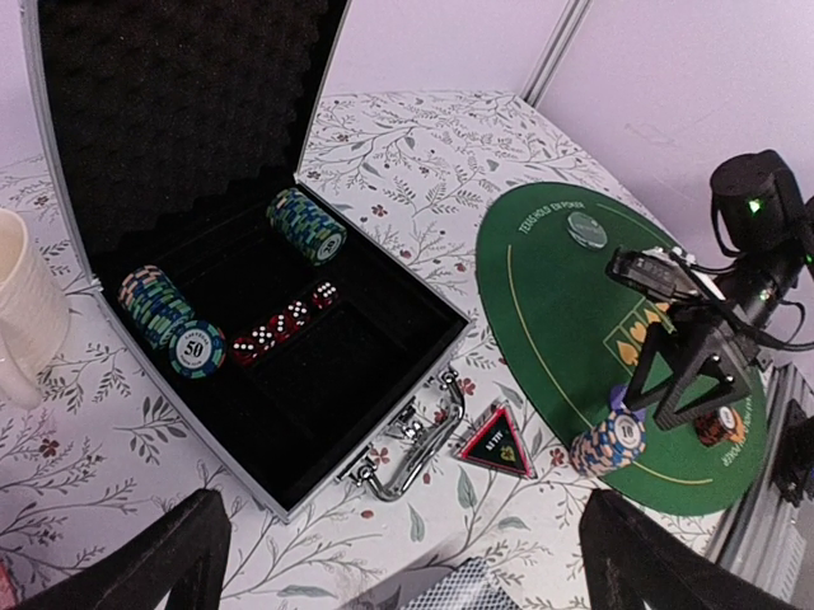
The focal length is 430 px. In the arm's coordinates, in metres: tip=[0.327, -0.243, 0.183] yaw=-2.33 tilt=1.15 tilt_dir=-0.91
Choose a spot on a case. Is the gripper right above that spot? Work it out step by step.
Case: pixel (176, 104)
Going straight down, the gripper lands at: (314, 563)
Gap right in the image: about -0.133 m
Gap up in the image: about 0.211 m
Image right, in the arm's axes = (cos(yaw), sin(yaw)) = (cos(-2.33), sin(-2.33)) = (-0.688, -0.725)
Image up, in the arm's axes = (-sin(yaw), cos(yaw)) = (0.725, -0.688)
Move = gap right * image right + gap up * image up = -0.133 * (-0.688, -0.725) + 0.211 * (0.725, -0.688) = (0.244, -0.049) m
Goal = tip + move = (0.327, -0.243) + (0.244, -0.049) = (0.571, -0.292) m
Length of the move = sqrt(0.244^2 + (-0.049)^2) = 0.249 m
Lined up (within 0.02 m)? 0.249 >= 0.02, so no
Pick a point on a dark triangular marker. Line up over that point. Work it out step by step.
Dark triangular marker: pixel (496, 447)
Going straight down, the gripper lands at: (314, 563)
Gap right in the image: about 0.128 m
Gap up in the image: about 0.088 m
Image right, in the arm's axes = (cos(yaw), sin(yaw)) = (cos(-2.33), sin(-2.33)) = (-0.688, -0.725)
Image up, in the arm's axes = (-sin(yaw), cos(yaw)) = (0.725, -0.688)
Move = gap right * image right + gap up * image up = 0.128 * (-0.688, -0.725) + 0.088 * (0.725, -0.688) = (-0.024, -0.153) m
Goal = tip + move = (0.327, -0.243) + (-0.024, -0.153) = (0.303, -0.396) m
Length of the move = sqrt((-0.024)^2 + (-0.153)^2) = 0.155 m
Already lined up (within 0.02 m)? 0.155 >= 0.02, so no
